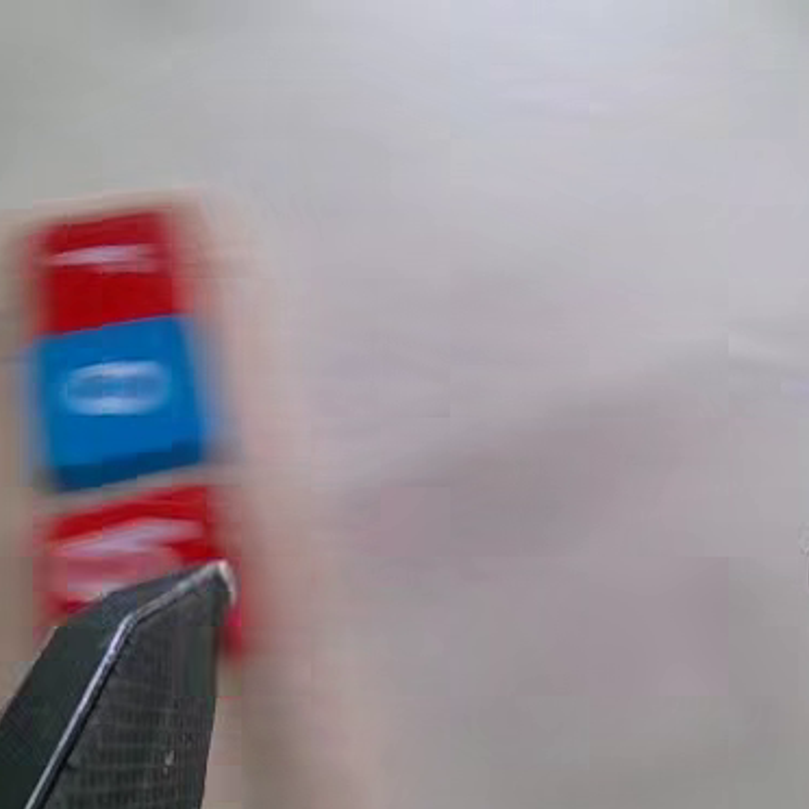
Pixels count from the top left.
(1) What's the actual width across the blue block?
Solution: 31 millimetres
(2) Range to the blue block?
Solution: The blue block sits about 164 millimetres away.
